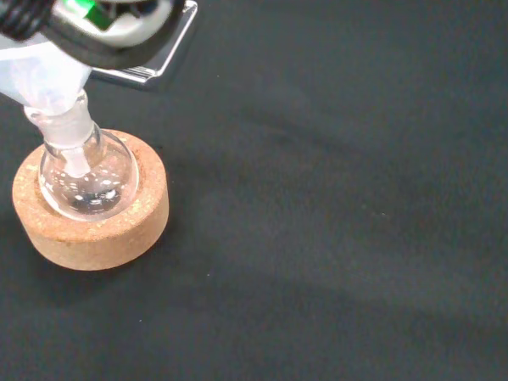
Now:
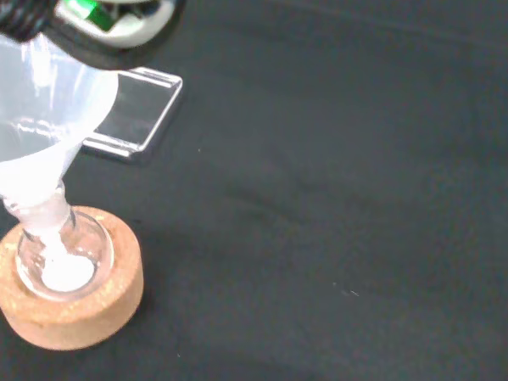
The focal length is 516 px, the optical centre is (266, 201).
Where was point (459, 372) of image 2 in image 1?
[493, 290]
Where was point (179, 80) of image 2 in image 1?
[194, 4]
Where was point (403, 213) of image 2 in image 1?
[432, 136]
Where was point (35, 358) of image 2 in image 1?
[63, 279]
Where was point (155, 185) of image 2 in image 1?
[174, 110]
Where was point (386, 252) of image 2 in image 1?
[415, 175]
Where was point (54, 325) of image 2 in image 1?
[82, 243]
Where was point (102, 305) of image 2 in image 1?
[130, 224]
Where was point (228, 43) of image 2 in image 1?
out of view
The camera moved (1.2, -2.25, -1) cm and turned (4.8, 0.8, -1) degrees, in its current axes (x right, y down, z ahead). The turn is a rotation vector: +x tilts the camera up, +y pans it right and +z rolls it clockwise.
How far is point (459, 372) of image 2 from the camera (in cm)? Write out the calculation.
Match in image 1: (493, 290)
Lens distortion: small
With the camera's turn undone = (493, 290) rotated by (-4.8, -0.8, 1) degrees = (487, 339)
Disparity in y = 339 - 372 = -33 px
Pixels from centre = 339 - 201 = 138 px
Depth = (focal length × move down - pixels from centre × move ahead) / disparity = (516 × (-2.25) - 138 × (-1)) / (-33) = (-1161 - (-138)) / (-33) = -1023 / (-33) = 31.0 cm
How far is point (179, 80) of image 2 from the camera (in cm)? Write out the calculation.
Match in image 1: (194, 4)
Lens distortion: small
With the camera's turn undone = (194, 4) rotated by (-4.8, -0.8, 1) degrees = (192, 51)
Disparity in y = 51 - 80 = -29 px
Pixels from centre = 51 - 201 = -150 px
Depth = (focal length × move down - pixels from centre × move ahead) / disparity = (516 × (-2.25) - (-150) × (-1)) / (-29) = (-1161 - 150) / (-29) = -1311 / (-29) = 45.2 cm
